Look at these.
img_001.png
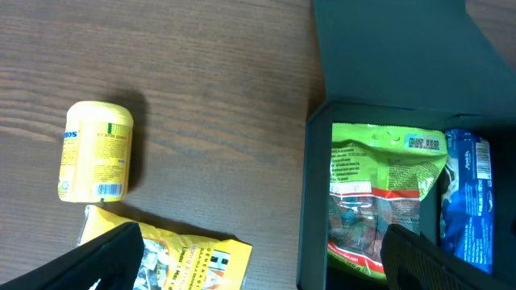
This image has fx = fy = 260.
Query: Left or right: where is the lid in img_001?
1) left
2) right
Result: 2)
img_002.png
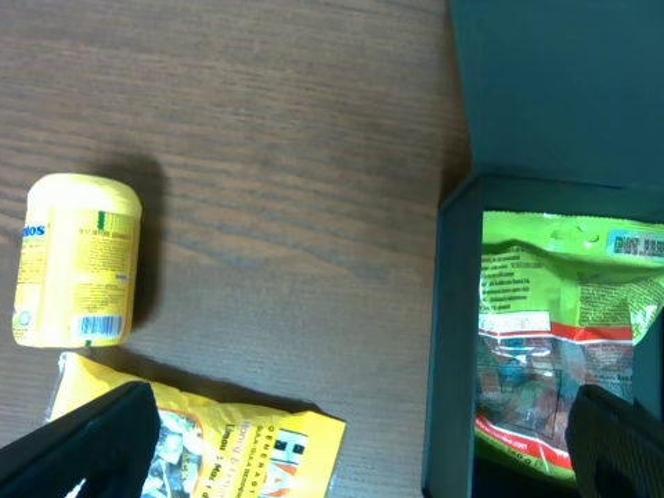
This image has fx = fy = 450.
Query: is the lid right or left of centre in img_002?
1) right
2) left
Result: 1)
